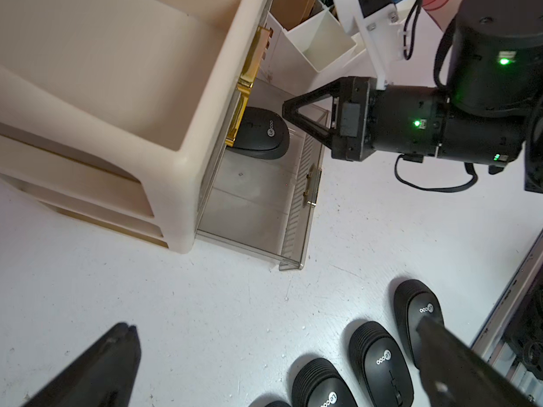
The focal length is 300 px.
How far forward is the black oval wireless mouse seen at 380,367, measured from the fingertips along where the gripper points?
14.3 centimeters.
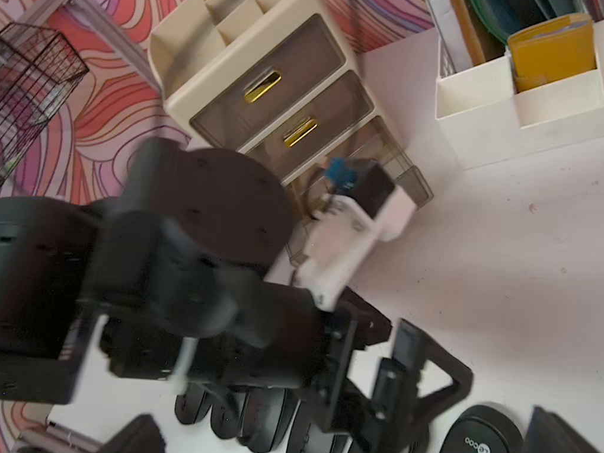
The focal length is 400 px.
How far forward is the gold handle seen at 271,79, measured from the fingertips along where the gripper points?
42.1 centimeters.
